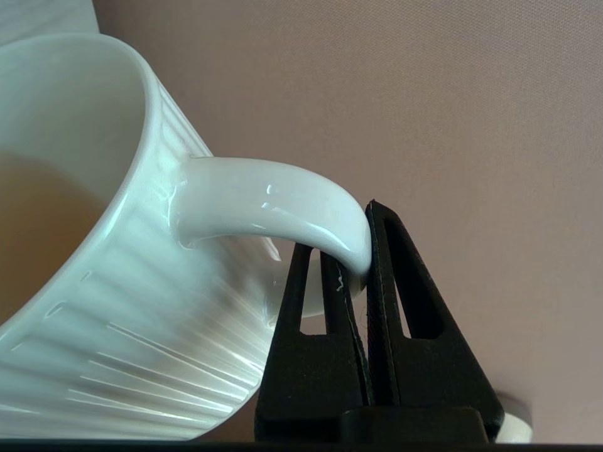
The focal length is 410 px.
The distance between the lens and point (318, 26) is 10in.
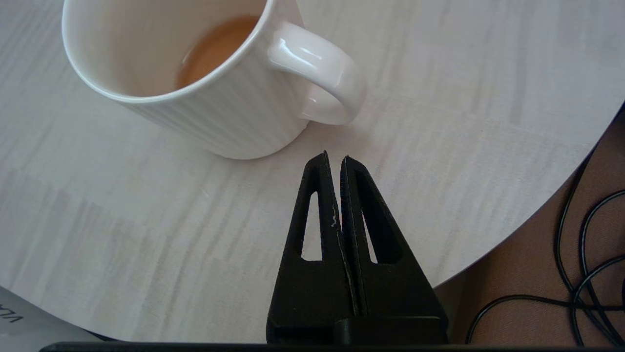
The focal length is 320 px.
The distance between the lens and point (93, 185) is 9in.
